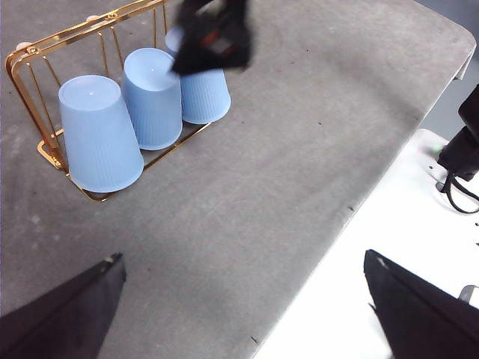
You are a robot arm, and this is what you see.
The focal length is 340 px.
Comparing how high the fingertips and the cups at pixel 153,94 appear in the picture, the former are lower.
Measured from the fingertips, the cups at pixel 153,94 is 28.7 cm away.
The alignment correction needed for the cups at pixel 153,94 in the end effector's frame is 9.9 cm left and 2.9 cm up.
